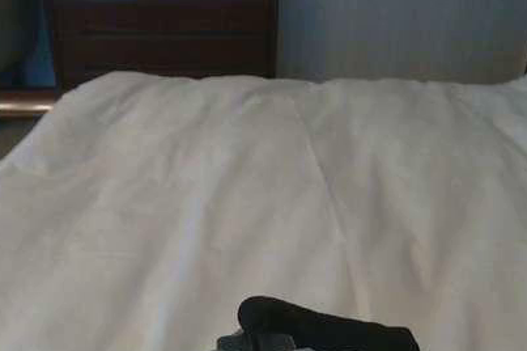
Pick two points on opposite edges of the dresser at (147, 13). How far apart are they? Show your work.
Real size ≈ 111.6 cm
Opposite edges: (47, 17), (277, 8)
Size in pixels = √((277 − 47)² + (17 − 8)²) = 230 px
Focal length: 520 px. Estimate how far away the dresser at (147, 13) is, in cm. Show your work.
Distance = focal length × real size ÷ size in pixels = 520 × 111.6 ÷ 230 = 252.3 cm
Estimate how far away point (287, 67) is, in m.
3.09
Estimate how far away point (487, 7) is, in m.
2.91
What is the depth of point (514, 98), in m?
1.08
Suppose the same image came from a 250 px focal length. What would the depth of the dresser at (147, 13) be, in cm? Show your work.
Distance = focal length × real size ÷ size in pixels = 250 × 111.6 ÷ 230 = 121.3 cm
